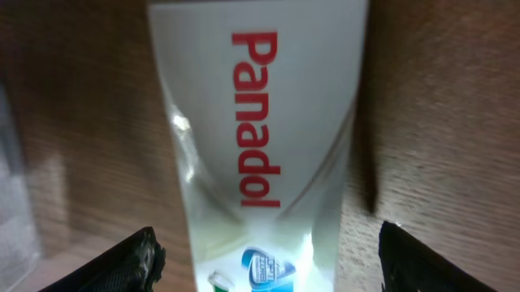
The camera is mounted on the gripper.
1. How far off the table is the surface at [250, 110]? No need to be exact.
It's 3 cm up.
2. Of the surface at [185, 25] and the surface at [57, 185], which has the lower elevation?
The surface at [57, 185] is lower.
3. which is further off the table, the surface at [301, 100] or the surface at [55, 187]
It's the surface at [301, 100].
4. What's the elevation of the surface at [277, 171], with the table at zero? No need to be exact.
It's 3 cm up.
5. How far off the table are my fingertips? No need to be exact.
The drop is 2 cm.
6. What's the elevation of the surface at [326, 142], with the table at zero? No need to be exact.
Its height is 3 cm.
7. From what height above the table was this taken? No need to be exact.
The camera is at 9 cm.
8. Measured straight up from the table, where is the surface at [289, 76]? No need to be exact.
Its height is 3 cm.
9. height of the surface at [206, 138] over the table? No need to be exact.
It's 3 cm up.
